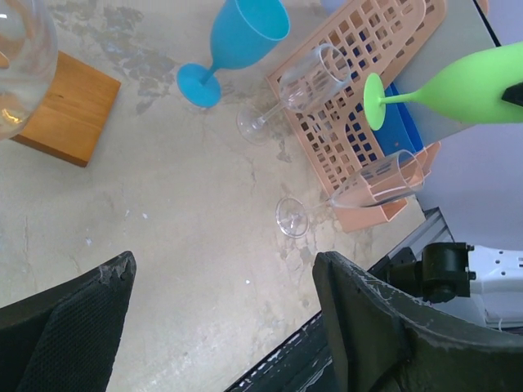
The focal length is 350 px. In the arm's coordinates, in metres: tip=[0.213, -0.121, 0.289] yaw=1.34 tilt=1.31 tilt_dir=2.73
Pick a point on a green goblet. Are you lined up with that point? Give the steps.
Green goblet: at (461, 93)
Spot straight below the gripper: (92, 315)
Offset right in the picture ≈ 0.276 m
Offset up in the picture ≈ 0.220 m
Picture right, in the arm's axes = (cos(yaw), sin(yaw)) = (cos(1.34), sin(1.34)) = (0.229, 0.973)
Picture up, in the arm's axes = (-sin(yaw), cos(yaw)) = (-0.973, 0.229)
Move = offset right × picture right + offset up × picture up = 0.276 × (0.229, 0.973) + 0.220 × (-0.973, 0.229) = (-0.151, 0.319) m
Target = tip + move = (0.213, -0.121) + (-0.151, 0.319) = (0.062, 0.198) m
Length of the move = √((-0.151)² + 0.319²) = 0.353 m
Lined up (within 0.02 m)? 0.353 ≥ 0.02, so no
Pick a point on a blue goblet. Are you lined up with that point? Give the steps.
Blue goblet: at (252, 30)
Spot straight below the gripper: (92, 315)
Offset right in the picture ≈ 0.082 m
Offset up in the picture ≈ 0.295 m
Picture right, in the arm's axes = (cos(yaw), sin(yaw)) = (cos(1.34), sin(1.34)) = (0.229, 0.973)
Picture up, in the arm's axes = (-sin(yaw), cos(yaw)) = (-0.973, 0.229)
Move = offset right × picture right + offset up × picture up = 0.082 × (0.229, 0.973) + 0.295 × (-0.973, 0.229) = (-0.268, 0.147) m
Target = tip + move = (0.213, -0.121) + (-0.268, 0.147) = (-0.055, 0.026) m
Length of the move = √((-0.268)² + 0.147²) = 0.306 m
Lined up (within 0.02 m)? 0.306 ≥ 0.02, so no
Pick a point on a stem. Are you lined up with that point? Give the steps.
Stem: at (213, 67)
Spot straight below the gripper: (92, 315)
Offset right in the picture ≈ 0.088 m
Offset up in the picture ≈ 0.331 m
Picture right, in the arm's axes = (cos(yaw), sin(yaw)) = (cos(1.34), sin(1.34)) = (0.229, 0.973)
Picture up, in the arm's axes = (-sin(yaw), cos(yaw)) = (-0.973, 0.229)
Move = offset right × picture right + offset up × picture up = 0.088 × (0.229, 0.973) + 0.331 × (-0.973, 0.229) = (-0.302, 0.161) m
Target = tip + move = (0.213, -0.121) + (-0.302, 0.161) = (-0.089, 0.040) m
Length of the move = √((-0.302)² + 0.161²) = 0.342 m
Lined up (within 0.02 m)? 0.342 ≥ 0.02, so no
